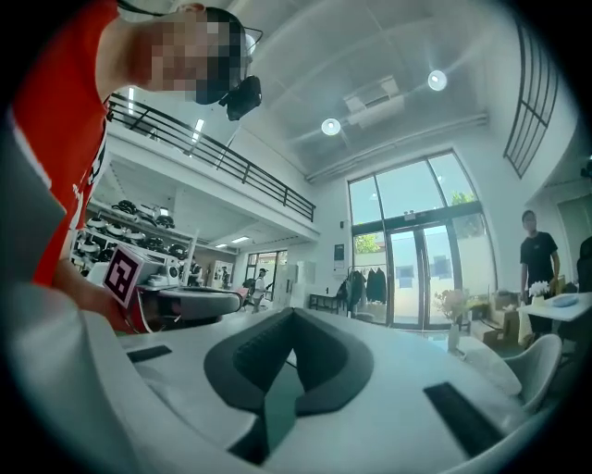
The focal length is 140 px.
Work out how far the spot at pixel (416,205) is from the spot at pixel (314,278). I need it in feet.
10.3 ft
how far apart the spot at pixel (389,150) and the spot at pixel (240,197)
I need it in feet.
12.9 ft
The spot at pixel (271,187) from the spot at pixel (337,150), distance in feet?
7.8 ft
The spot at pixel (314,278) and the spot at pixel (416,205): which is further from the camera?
the spot at pixel (314,278)
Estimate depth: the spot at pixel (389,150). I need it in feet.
9.8 ft
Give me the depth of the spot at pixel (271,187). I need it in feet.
11.2 ft
